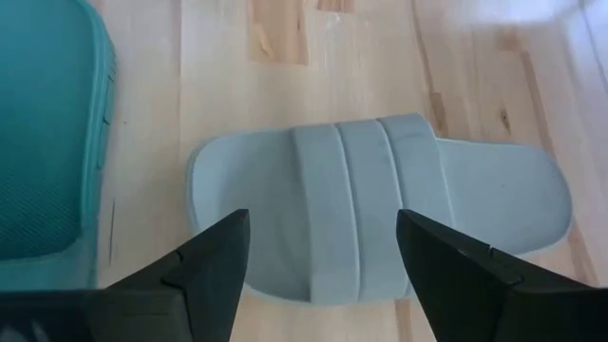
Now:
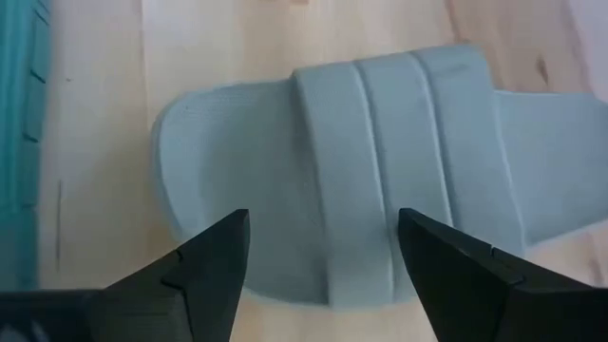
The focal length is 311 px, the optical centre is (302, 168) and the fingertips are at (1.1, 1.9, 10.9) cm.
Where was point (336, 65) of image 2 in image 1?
[323, 125]
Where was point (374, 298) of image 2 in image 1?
[345, 297]
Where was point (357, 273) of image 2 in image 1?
[333, 274]
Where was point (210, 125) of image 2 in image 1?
[229, 166]
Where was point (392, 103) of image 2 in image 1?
[362, 156]
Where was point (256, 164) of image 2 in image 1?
[262, 194]
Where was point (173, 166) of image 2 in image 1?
[202, 195]
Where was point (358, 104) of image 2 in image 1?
[338, 153]
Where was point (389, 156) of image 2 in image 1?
[360, 193]
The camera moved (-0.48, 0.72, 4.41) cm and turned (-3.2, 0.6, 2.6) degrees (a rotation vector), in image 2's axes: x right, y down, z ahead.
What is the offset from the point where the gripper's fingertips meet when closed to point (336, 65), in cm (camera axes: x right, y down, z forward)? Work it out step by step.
In image 1: (323, 125)
Lens distortion: small
With the camera's turn undone = (323, 125) rotated by (3.2, -0.6, -2.6) degrees = (318, 106)
Shift in y = 106 - 65 = 41 px
Pixels from centre = 106 - 168 = -62 px
Depth = (focal length · move down - pixels from centre · move ahead) / shift = (311 · 0.72 - (-62) · 4.41) / 41 = (223.92 - (-273.42)) / 41 = 497.34 / 41 = 12.1 cm
Right of the camera = (x - centre x) · depth / focal length = (336 - 302) · 12.1 / 311 = 1.3 cm
Down from the camera = (y - centre y) · depth / focal length = (65 - 168) · 12.1 / 311 = -4.0 cm
Offset = (right, down, depth) - fingertips = (1.3, -4.0, 12.1) - (1.1, 1.9, 10.9) = (0.2, -5.9, 1.2) cm
Would the fingertips close on that exact spot? no
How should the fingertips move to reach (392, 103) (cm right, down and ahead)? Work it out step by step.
In image 1: (362, 156)
Lens distortion: small
With the camera's turn undone = (362, 156) rotated by (3.2, -0.6, -2.6) degrees = (358, 136)
Shift in x = 358 - 392 = -34 px
Pixels from centre = 358 - 302 = 56 px
Depth = (focal length · move right - pixels from centre · move ahead) / shift = (311 · (-0.48) - 56 · 4.41) / (-34) = (-149.28 - 246.96) / (-34) = -396.24 / (-34) = 11.7 cm
Right of the camera = (x - centre x) · depth / focal length = (392 - 302) · 11.7 / 311 = 3.4 cm
Down from the camera = (y - centre y) · depth / focal length = (103 - 168) · 11.7 / 311 = -2.4 cm
Offset = (right, down, depth) - fingertips = (3.4, -2.4, 11.7) - (1.1, 1.9, 10.9) = (2.3, -4.3, 0.8) cm
Would the fingertips close on that exact spot? no
